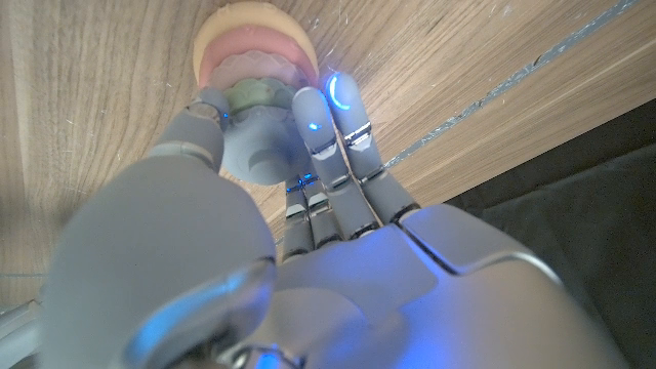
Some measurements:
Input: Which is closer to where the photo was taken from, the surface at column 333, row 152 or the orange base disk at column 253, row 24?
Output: the surface at column 333, row 152
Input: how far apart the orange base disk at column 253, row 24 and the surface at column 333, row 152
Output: 0.095 meters
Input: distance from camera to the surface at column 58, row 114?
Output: 0.186 meters
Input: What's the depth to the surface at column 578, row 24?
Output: 0.211 meters
